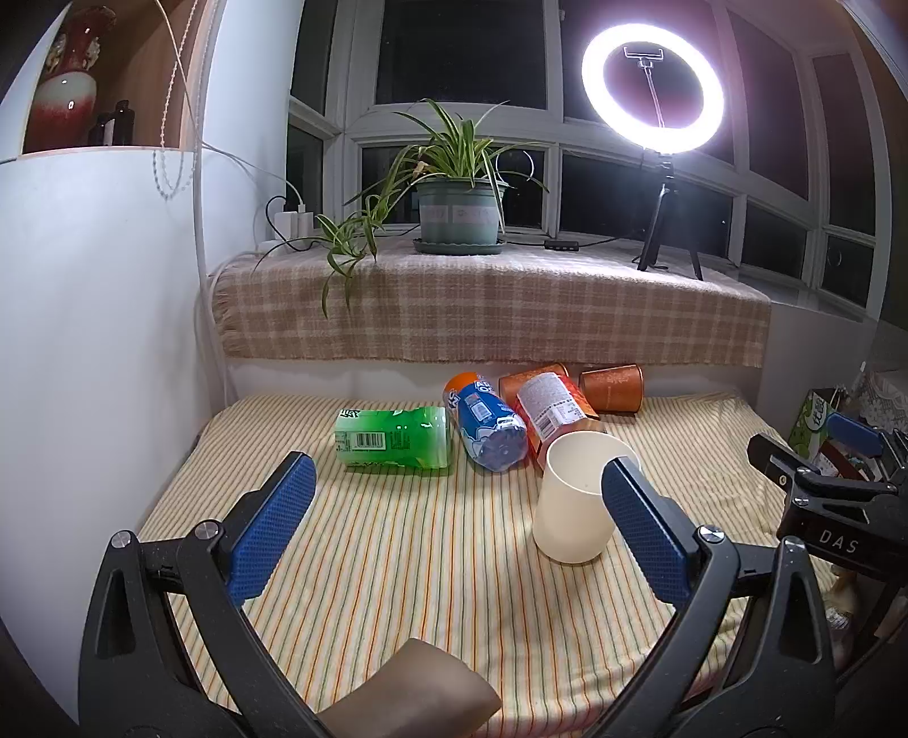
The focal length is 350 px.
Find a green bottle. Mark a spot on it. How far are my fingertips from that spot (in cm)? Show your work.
Where the fingertips would meet: pixel (454, 452), depth ≈ 13.1 cm
Green bottle: pixel (367, 436), depth ≈ 33.7 cm
Forward = object depth − fingertip depth = 33.7 − 13.1 = 20.6 cm
Right of the fingertips ≈ -8.8 cm
Down from the fingertips ≈ 4.1 cm
Straight-line distance = √(forward² + right² + down²) = √(20.6² + (-8.8)² + 4.1²) = 22.8 cm
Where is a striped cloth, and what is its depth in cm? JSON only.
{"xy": [392, 557], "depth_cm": 25.7}
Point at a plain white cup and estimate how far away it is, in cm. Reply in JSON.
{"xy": [572, 521], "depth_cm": 22.5}
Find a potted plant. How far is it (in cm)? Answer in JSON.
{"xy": [452, 170], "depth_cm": 46.6}
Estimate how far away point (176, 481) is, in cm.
29.8
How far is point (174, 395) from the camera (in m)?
0.37
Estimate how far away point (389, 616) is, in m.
0.20
